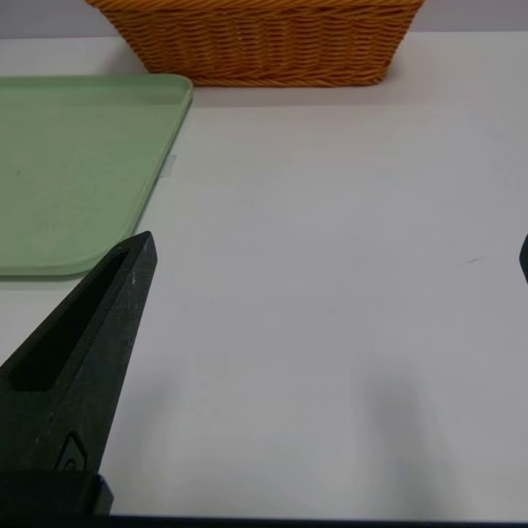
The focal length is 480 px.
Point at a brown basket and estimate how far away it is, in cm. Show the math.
Position in the image: (235, 42)
Opposite edges: (127, 43), (399, 43)
Span in the image = 399 − 127 = 272 px
Physical span ≈ 24.1 cm
Depth = focal length × physical span / span in the image = 480 × 24.1 / 272 = 42.5 cm
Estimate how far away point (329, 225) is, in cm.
29.0
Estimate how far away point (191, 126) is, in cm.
40.2
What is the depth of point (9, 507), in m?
0.058
